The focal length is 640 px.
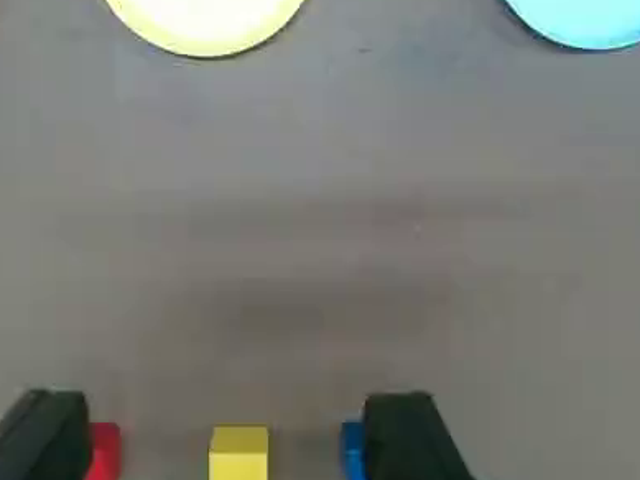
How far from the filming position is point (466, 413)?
0.601 m

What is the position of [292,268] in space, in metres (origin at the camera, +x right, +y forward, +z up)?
(-0.025, 0.558, -0.025)

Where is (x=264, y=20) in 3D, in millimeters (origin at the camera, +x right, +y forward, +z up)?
(-45, 500, 176)

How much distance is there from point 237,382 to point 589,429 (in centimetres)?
32.7

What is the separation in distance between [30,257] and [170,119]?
174mm

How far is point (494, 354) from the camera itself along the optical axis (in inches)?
23.21

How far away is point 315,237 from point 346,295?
59 millimetres

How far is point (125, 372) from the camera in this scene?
56.9 cm

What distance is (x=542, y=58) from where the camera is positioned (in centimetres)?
53.4

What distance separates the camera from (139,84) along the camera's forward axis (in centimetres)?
51.4

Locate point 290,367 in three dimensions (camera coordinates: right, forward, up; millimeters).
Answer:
(-28, 579, -114)

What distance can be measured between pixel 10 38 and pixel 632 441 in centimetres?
65.8

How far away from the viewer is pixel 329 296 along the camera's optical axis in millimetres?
567

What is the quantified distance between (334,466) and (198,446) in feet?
0.418

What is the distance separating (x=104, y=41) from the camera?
50.5cm

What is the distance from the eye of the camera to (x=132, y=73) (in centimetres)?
51.2

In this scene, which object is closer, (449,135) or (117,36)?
(117,36)

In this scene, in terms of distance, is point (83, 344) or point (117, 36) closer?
point (117, 36)

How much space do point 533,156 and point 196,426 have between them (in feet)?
1.255

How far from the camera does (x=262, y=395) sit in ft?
1.912
